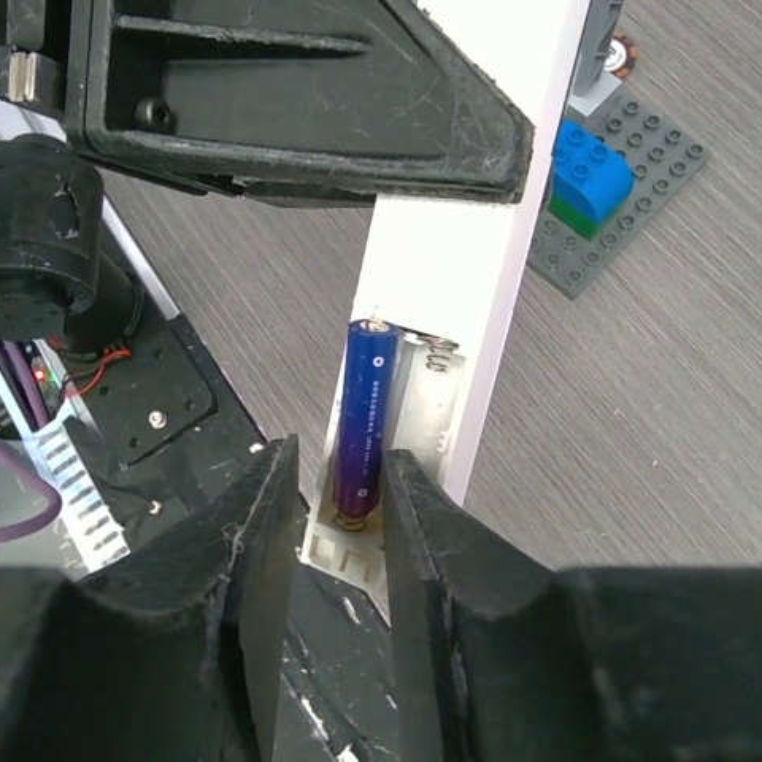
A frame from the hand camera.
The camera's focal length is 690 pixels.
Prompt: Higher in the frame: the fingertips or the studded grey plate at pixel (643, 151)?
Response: the studded grey plate at pixel (643, 151)

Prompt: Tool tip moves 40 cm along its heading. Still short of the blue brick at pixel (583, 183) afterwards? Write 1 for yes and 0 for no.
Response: 0

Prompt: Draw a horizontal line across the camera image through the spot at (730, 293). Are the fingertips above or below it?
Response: below

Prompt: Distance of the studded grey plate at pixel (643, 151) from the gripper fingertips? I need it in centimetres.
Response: around 36.6 cm

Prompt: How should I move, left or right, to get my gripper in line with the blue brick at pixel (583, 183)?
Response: right

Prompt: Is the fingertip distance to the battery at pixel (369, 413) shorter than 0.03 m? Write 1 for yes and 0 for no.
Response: 1

